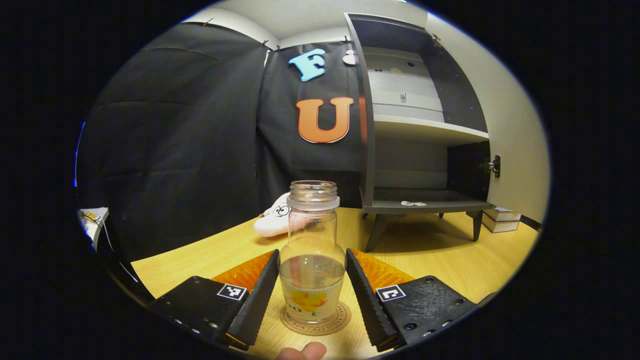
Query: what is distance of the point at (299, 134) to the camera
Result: about 75.6 cm
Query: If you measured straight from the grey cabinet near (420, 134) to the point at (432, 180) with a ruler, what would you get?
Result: about 23.5 cm
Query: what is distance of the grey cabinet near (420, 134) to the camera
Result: about 34.2 cm
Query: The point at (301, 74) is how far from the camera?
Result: about 76.7 cm
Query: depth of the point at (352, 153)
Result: about 69.5 cm
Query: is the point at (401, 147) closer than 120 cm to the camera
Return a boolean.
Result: true
